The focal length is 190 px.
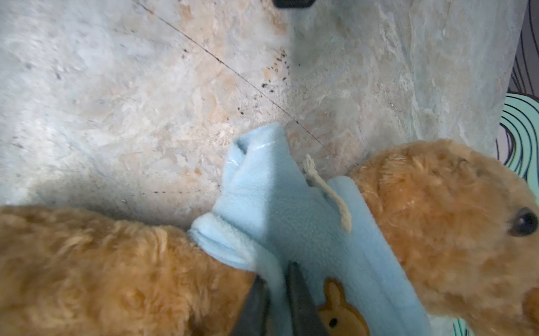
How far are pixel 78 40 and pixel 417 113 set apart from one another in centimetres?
29.9

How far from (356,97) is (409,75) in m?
0.08

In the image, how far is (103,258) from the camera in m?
0.08

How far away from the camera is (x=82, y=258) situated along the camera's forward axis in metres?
0.07

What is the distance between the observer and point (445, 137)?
260mm

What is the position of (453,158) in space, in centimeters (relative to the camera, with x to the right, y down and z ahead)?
(10.2, -0.4, 11.0)

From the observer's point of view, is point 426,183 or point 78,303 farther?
point 426,183

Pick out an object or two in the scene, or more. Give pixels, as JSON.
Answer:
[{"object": "light-blue hooded garment", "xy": [271, 192]}]

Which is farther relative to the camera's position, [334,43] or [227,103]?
[334,43]

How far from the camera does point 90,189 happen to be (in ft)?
0.36

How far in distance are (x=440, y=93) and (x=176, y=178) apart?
30.9 cm

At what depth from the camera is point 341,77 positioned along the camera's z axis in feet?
0.56

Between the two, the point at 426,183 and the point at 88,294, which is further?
the point at 426,183

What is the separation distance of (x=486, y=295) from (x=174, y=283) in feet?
0.48

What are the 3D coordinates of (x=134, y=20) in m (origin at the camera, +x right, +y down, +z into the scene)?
(-0.080, -0.076, 0.106)

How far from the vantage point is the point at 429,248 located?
10.2 cm

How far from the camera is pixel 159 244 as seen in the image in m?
0.09

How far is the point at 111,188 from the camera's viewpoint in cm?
11.2
